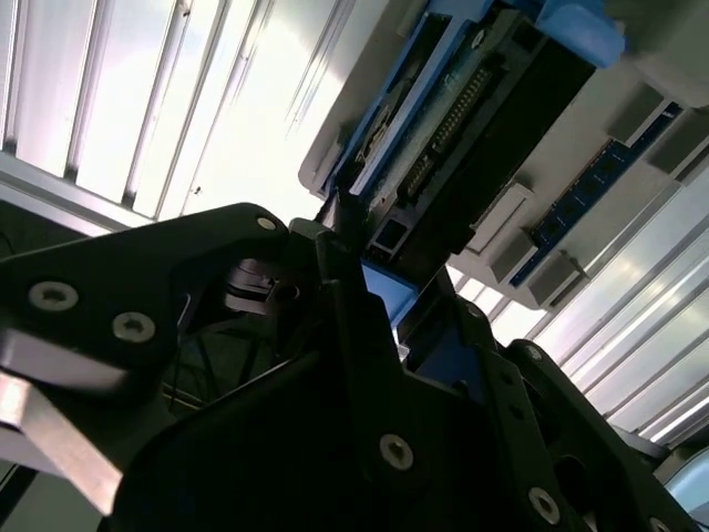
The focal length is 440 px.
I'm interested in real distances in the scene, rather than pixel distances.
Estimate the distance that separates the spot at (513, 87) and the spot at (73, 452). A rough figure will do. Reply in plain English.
Around 4 in, point to point.
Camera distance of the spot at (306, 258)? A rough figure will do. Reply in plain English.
Around 5 in.
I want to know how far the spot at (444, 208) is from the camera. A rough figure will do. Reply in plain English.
Approximately 5 in.
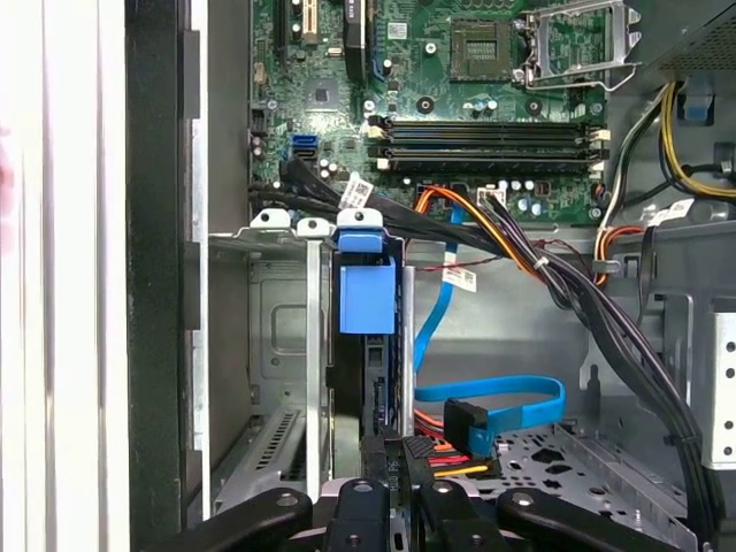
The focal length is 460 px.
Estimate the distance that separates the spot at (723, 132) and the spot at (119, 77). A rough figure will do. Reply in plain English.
Around 18 in, point to point.
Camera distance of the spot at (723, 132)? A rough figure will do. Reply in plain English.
Around 13 in.
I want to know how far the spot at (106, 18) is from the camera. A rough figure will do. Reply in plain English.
Approximately 13 in.
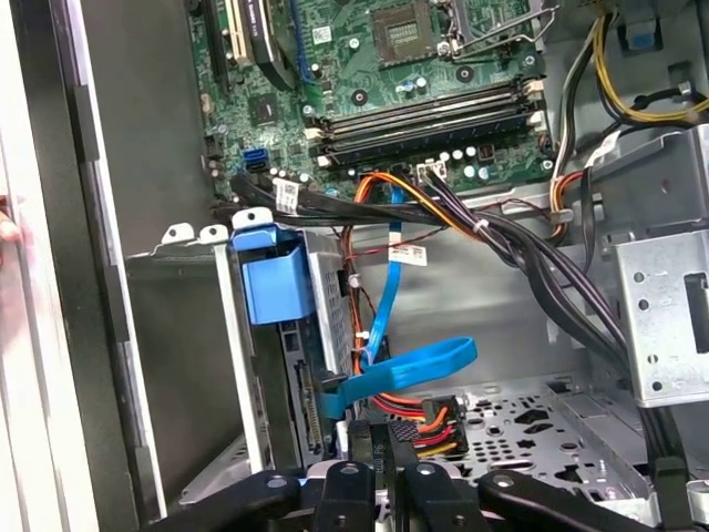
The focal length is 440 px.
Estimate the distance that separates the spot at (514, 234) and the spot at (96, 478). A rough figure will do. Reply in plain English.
Around 9 in, point to point.
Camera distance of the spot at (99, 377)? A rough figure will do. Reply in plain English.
Around 7 in.
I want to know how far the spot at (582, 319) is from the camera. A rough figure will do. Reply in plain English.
Approximately 8 in.
